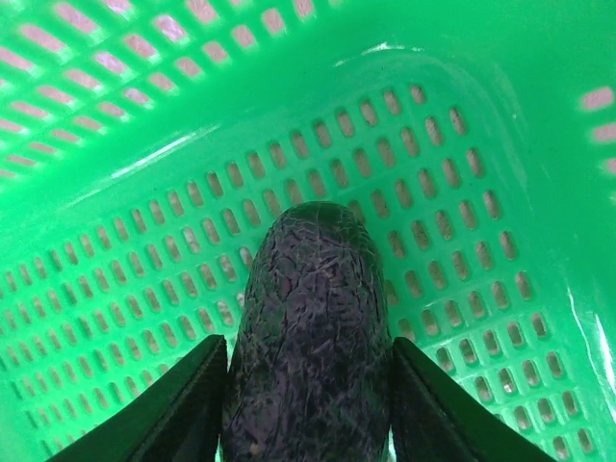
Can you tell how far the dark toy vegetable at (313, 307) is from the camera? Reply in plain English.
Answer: The camera is separated from the dark toy vegetable at (313, 307) by 3 inches.
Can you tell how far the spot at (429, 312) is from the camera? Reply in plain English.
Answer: The camera is separated from the spot at (429, 312) by 4 inches.
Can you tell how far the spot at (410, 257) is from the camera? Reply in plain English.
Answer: The camera is separated from the spot at (410, 257) by 4 inches.
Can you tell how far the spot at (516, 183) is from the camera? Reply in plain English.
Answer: The camera is separated from the spot at (516, 183) by 4 inches.
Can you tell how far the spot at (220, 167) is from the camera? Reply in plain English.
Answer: The camera is separated from the spot at (220, 167) by 4 inches.
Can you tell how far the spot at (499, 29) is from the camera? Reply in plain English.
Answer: The camera is separated from the spot at (499, 29) by 3 inches.
